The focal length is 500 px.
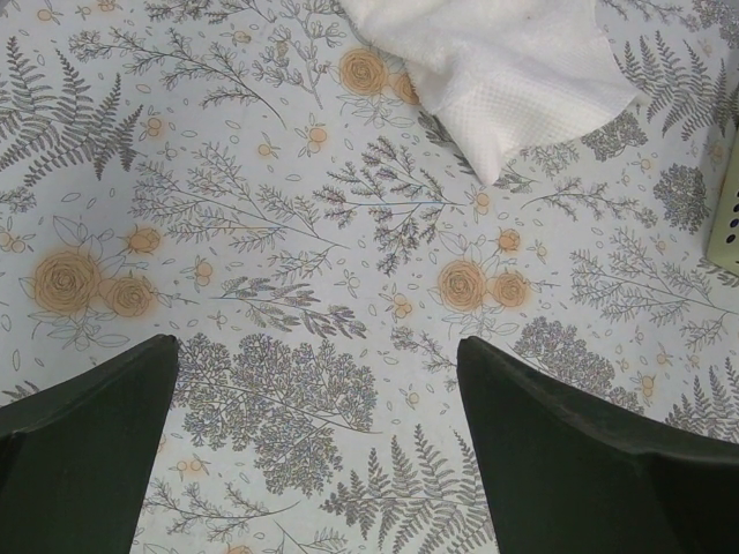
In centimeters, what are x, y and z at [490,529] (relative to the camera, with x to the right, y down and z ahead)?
(8.7, 18.4, 36.7)

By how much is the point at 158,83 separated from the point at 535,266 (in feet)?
1.037

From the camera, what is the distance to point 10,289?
0.971ft

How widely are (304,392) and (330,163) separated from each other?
168 mm

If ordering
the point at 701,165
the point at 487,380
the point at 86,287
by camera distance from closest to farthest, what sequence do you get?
the point at 487,380 → the point at 86,287 → the point at 701,165

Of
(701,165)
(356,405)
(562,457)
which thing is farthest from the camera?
(701,165)

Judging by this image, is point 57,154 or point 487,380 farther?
point 57,154

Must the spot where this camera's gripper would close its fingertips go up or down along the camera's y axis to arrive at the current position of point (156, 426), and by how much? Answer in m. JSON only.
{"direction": "down", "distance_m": 0.019}

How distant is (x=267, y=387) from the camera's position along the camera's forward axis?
1.098 feet

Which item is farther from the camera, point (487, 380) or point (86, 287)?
point (86, 287)

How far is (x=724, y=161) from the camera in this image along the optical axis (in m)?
0.481

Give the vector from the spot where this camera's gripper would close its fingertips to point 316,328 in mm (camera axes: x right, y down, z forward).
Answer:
(-22, 15, 202)

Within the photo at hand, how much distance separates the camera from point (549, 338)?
0.402 metres

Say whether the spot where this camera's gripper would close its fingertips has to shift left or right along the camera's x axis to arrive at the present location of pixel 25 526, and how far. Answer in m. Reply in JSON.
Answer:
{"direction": "left", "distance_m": 0.036}

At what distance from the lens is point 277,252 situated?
0.349m

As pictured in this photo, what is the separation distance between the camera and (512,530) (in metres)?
0.110

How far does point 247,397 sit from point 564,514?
0.272 meters

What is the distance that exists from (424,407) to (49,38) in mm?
371

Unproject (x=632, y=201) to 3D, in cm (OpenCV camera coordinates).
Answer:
(22.3, -6.5, 44.4)

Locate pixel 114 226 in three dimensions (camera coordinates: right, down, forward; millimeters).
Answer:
(-171, -34, 319)

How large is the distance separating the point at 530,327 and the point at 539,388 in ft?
1.014

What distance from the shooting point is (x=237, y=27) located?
36.3cm

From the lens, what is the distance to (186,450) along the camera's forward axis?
0.314m

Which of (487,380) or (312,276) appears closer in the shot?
(487,380)

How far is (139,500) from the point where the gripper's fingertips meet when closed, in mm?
62

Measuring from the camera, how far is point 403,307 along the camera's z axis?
1.216 ft

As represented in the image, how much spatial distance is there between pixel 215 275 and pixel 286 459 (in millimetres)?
135
